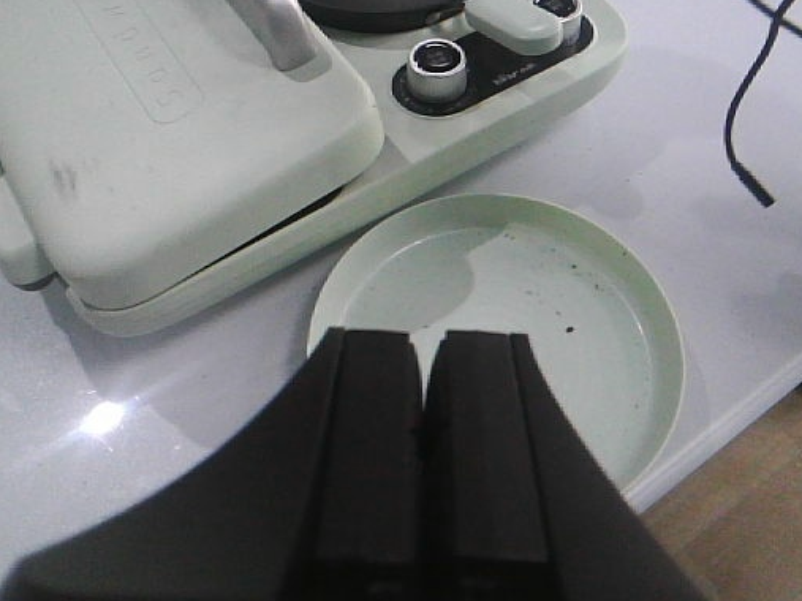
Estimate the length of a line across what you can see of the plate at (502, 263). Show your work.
True size ~ 18.0 cm
Edge pixels: (355, 242), (683, 389)
Size in pixels = sqrt((683 - 355)**2 + (389 - 242)**2) = 359 px
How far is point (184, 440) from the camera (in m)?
0.375
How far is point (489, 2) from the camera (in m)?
0.430
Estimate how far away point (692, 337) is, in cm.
40.8
